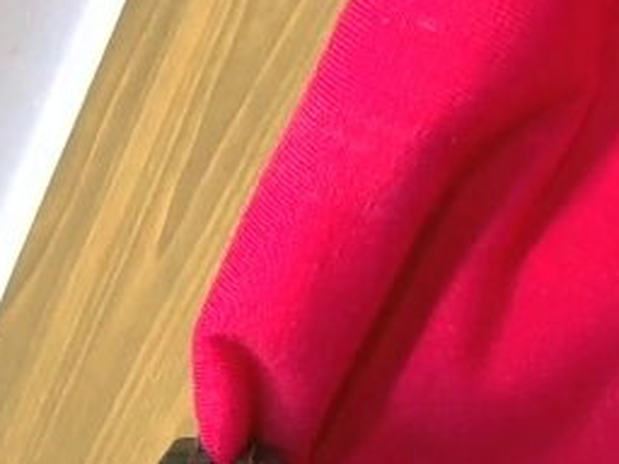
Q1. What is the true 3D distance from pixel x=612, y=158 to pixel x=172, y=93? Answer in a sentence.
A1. It's about 164 millimetres.

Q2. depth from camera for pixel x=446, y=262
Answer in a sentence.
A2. That's 157 millimetres.

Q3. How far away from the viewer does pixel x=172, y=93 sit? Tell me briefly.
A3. 292 millimetres, roughly.

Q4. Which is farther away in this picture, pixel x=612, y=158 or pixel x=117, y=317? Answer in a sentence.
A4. Pixel x=117, y=317 is deeper.

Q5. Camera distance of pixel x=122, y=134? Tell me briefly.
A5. Maybe 308 millimetres.

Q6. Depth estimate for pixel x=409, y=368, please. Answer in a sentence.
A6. It's 155 millimetres away.

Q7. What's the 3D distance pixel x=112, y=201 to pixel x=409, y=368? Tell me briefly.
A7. Estimated: 175 millimetres.

